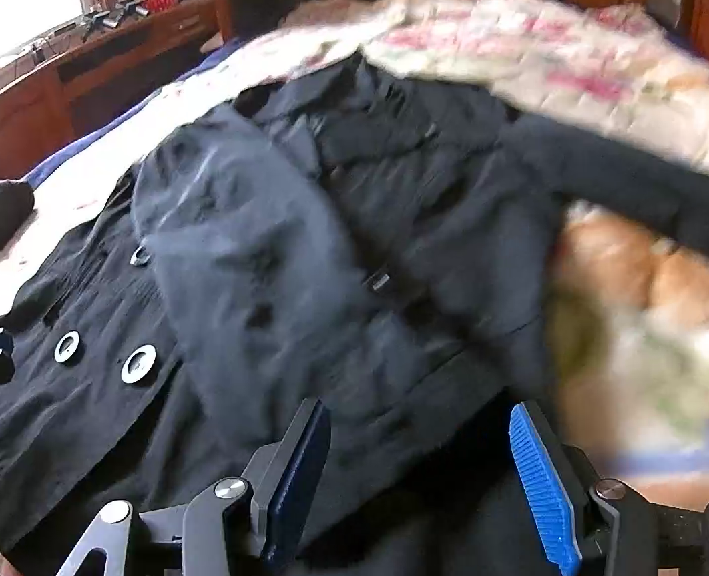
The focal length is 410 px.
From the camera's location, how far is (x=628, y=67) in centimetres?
50.4

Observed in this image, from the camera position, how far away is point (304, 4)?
4.578 feet

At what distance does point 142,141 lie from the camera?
1.507ft

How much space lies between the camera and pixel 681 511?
52 millimetres

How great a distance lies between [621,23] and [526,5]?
35.1 centimetres

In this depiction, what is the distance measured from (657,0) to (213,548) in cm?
212.8

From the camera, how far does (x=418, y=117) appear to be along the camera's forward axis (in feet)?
1.142

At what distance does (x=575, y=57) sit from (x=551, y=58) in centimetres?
6.3

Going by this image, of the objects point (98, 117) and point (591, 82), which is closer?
point (591, 82)

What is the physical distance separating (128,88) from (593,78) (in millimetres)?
1602

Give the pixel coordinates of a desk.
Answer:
(89,52)

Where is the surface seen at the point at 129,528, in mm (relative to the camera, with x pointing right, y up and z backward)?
(-43, -42, -58)

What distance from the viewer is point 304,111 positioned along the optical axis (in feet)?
1.291

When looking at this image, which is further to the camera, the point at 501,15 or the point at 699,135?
the point at 501,15

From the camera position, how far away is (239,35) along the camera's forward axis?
121.4 centimetres

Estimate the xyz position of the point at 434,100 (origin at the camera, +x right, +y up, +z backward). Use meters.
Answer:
(0.073, 0.187, -0.375)

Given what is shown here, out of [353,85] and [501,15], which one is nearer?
[353,85]

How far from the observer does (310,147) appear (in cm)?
31.9
